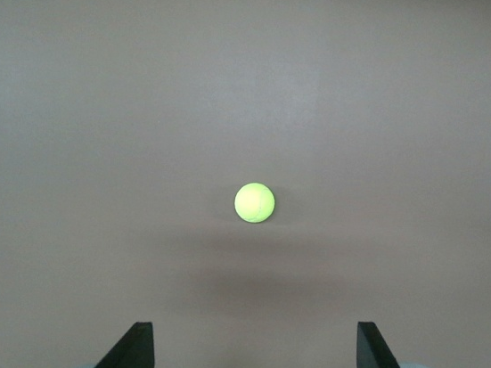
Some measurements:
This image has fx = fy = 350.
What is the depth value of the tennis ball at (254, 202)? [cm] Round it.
Looks like 56 centimetres.
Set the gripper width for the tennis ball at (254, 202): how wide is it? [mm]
The tennis ball at (254, 202): about 64 millimetres.
